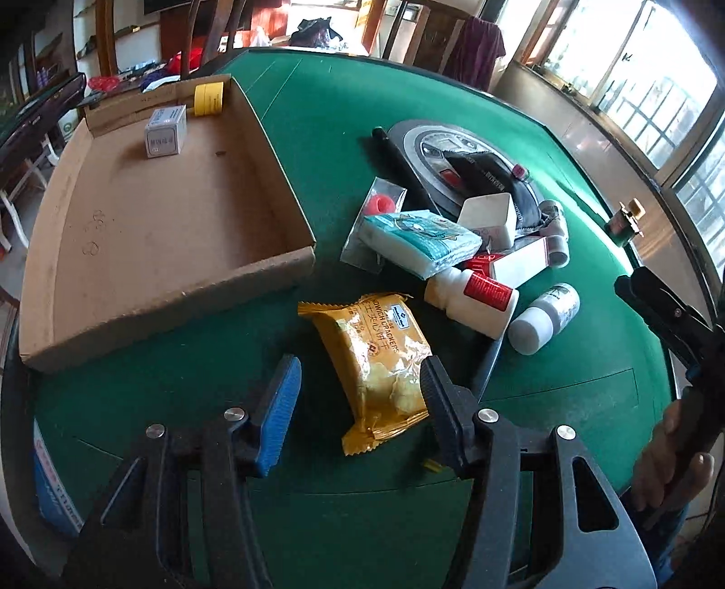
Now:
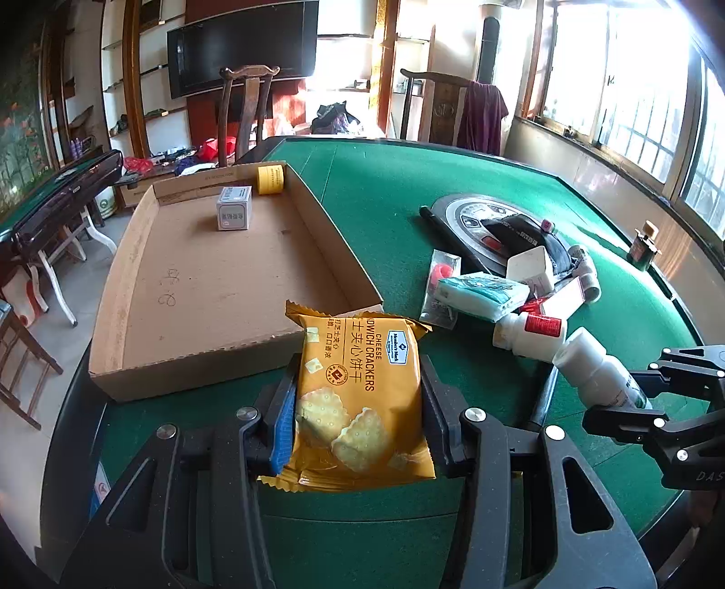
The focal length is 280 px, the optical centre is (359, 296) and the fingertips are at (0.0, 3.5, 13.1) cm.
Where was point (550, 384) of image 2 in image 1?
[486, 361]
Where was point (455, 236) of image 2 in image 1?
[407, 165]
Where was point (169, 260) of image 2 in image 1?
[96, 201]
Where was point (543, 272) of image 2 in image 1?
[502, 223]
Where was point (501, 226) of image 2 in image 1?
[466, 162]
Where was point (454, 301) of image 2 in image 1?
[378, 244]
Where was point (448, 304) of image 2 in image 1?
[371, 247]
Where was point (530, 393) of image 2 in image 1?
[466, 363]
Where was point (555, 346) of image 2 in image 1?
[498, 320]
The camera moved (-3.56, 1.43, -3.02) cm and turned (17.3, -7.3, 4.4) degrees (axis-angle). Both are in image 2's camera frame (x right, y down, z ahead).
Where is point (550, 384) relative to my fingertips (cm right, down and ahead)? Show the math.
In image 1: (486, 361)
Lens distortion: too large to triangulate
Depth by eye ~ 16.4 cm
Right of the camera ~ 14.1 cm
Down from the camera ~ 6.5 cm
Offset = (right, down, depth) - fingertips = (14.1, 6.5, 16.4) - (0.0, 3.5, 13.1) = (14.1, 3.0, 3.3) cm
Between the fingers? no
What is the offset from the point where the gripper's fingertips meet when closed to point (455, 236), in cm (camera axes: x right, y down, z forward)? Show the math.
In image 1: (407, 165)
Lens distortion: too large to triangulate
Depth by eye ~ 29.4 cm
Right of the camera ~ 10.7 cm
Down from the camera ~ -6.7 cm
Offset = (right, down, depth) - fingertips = (10.7, -6.7, 29.4) - (0.0, 3.5, 13.1) = (10.7, -10.2, 16.3) cm
Between the fingers? no
